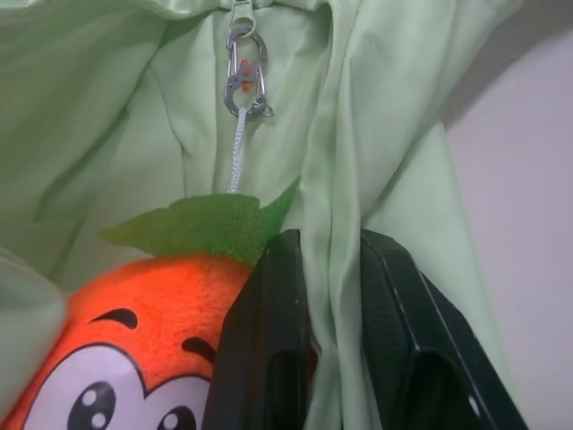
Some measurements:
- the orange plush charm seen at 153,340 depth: 7.5 centimeters
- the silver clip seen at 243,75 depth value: 12.6 centimeters
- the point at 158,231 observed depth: 9.7 centimeters
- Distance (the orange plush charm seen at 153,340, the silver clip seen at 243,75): 9.3 centimeters
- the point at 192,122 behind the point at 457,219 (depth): 2.8 centimeters
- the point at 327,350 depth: 7.6 centimeters
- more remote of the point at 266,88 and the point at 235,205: the point at 266,88
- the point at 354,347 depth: 7.7 centimeters
